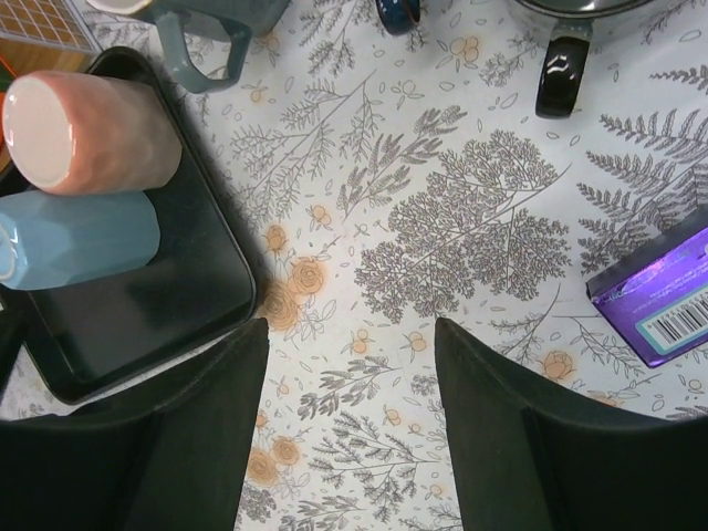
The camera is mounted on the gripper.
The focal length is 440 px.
Which of the dark grey-green mug at pixel <227, 21> or the handle at pixel <569, 47> would a ball rolled straight from the camera at constant speed take longer to hit, if aimed at each in turn?
a. the dark grey-green mug b. the handle
a.
If the photo is rotated 180 degrees, on which side of the pink ceramic mug at pixel <84, 133> does the dark grey-green mug at pixel <227, 21> appear, left or right?
a. right b. left
b.
If a sensor reports each object's distance from the lens in meters, which reading would be lower, the pink ceramic mug at pixel <84, 133> or the handle at pixel <569, 47>?
a. the pink ceramic mug b. the handle
b.
To find the pink ceramic mug at pixel <84, 133> in a copy of this photo rotated 180 degrees, should you look on the left or right?
a. left b. right
b.
If the goal is to get the handle at pixel <569, 47> farther from the photo's vertical midline, should I tap its right or left side?
a. right b. left
b.
Which edge should a side-to-side scan start from, left or right, if the dark grey-green mug at pixel <227, 21> is meant to come ahead of the handle at pixel <569, 47>?
a. right b. left
b.
